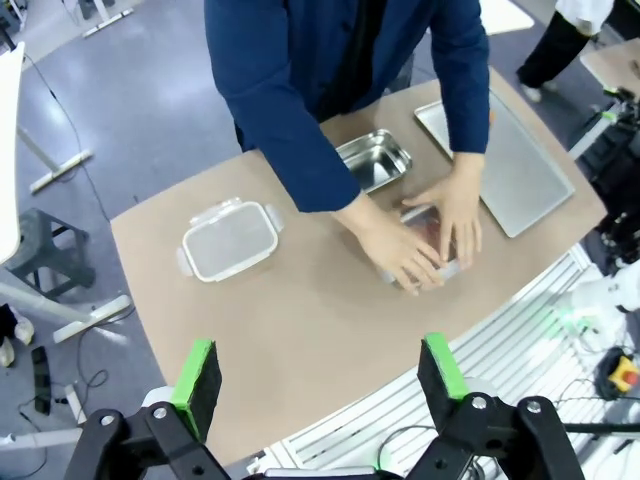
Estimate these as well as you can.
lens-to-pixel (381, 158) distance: 83.6cm
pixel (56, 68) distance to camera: 215.7cm
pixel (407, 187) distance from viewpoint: 81.1cm
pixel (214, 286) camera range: 71.5cm
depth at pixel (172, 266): 72.6cm
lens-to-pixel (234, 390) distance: 64.4cm
